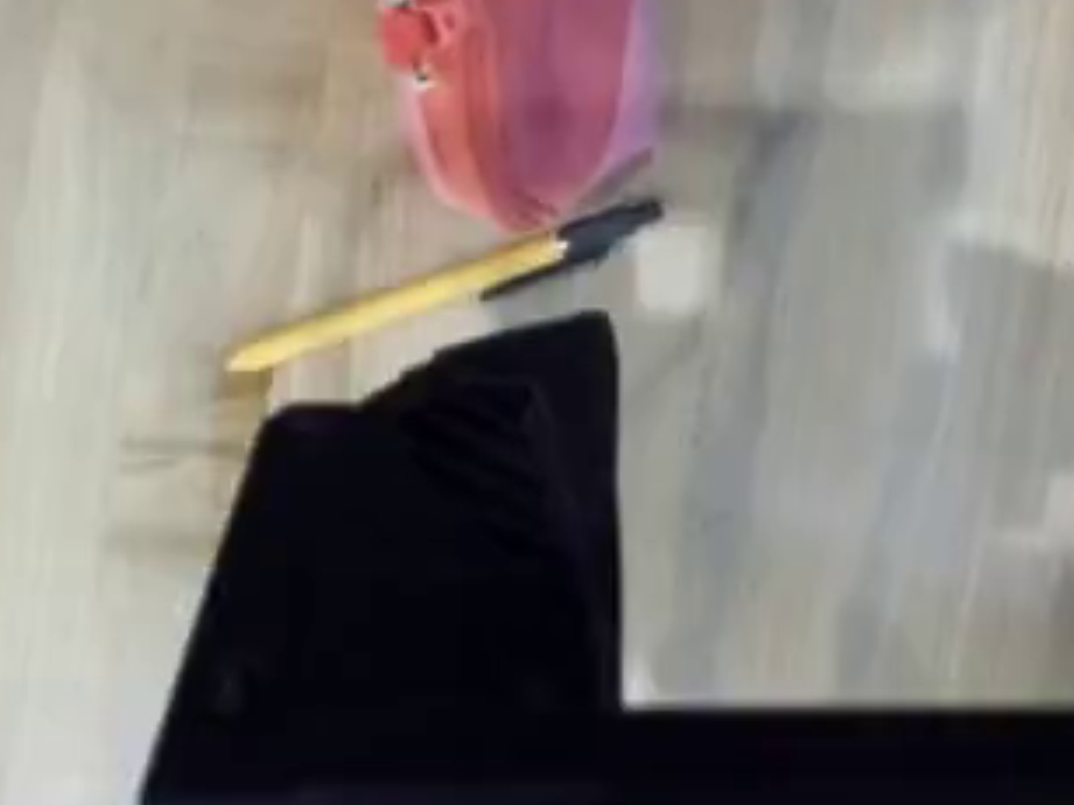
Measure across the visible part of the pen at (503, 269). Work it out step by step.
True span ≈ 14.7 cm
Opposite edges: (227, 369), (662, 212)
Span in pixels = √((662 − 227)² + (369 − 212)²) = 462 px
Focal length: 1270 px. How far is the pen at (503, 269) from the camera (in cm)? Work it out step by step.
Distance from the camera = focal length × true span / span in pixels = 1270 × 14.7 / 462 = 40.4 cm
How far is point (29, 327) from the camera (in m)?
0.417
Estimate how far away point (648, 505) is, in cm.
40.7
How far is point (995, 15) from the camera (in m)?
0.404
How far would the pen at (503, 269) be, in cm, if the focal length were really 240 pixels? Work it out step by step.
Distance from the camera = focal length × true span / span in pixels = 240 × 14.7 / 462 = 7.6 cm
